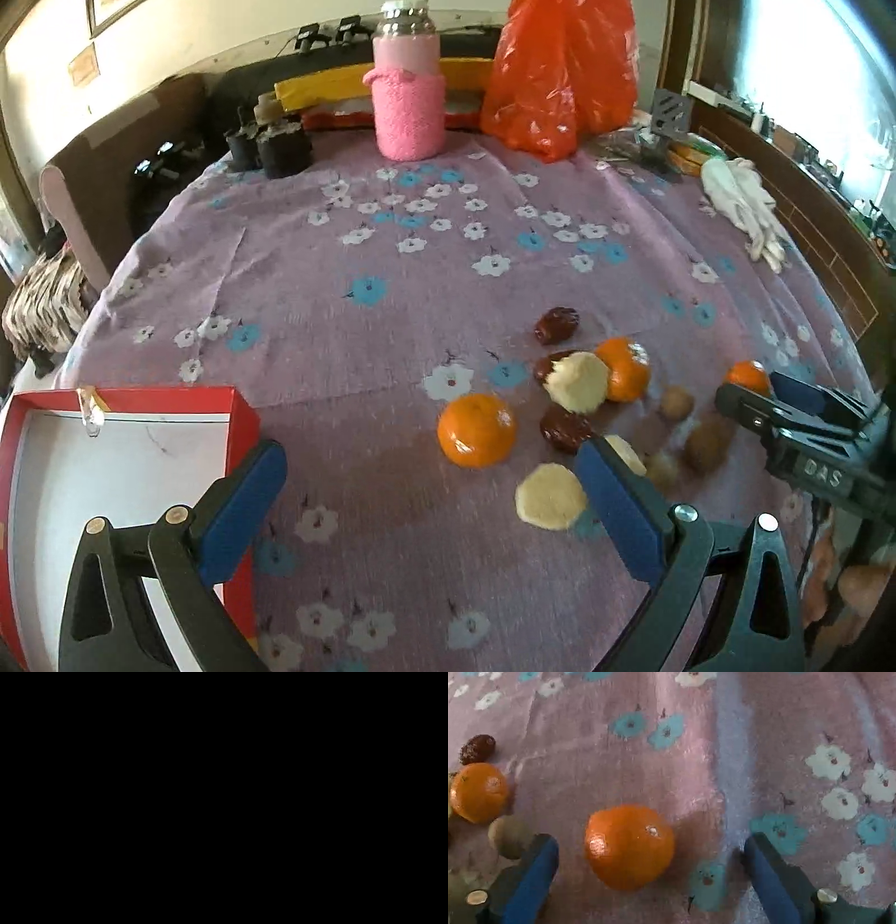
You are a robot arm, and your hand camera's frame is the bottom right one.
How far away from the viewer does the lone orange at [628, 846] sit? 3.9 in
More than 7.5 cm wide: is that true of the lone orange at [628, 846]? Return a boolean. false
